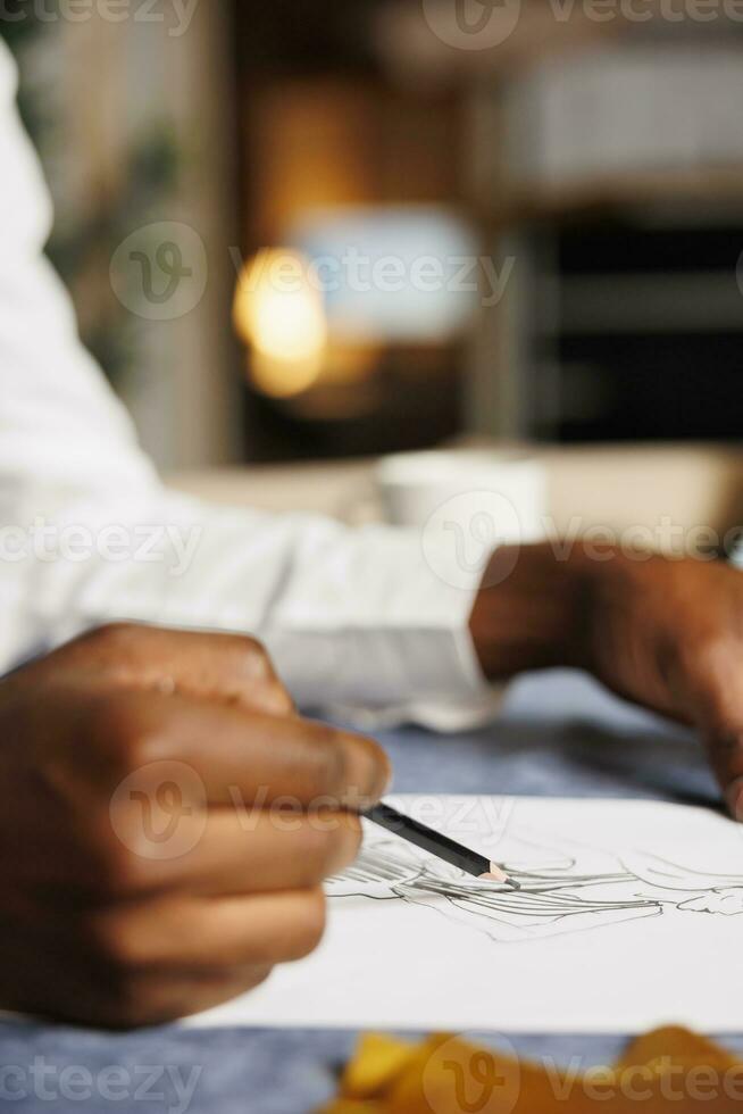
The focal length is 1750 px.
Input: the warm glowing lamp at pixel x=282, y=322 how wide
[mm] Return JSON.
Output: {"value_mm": 130}
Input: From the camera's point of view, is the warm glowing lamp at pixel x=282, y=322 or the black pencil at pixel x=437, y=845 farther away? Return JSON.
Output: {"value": "warm glowing lamp"}
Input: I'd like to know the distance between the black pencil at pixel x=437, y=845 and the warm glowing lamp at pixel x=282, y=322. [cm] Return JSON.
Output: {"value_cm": 219.6}
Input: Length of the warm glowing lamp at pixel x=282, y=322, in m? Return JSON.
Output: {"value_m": 0.215}
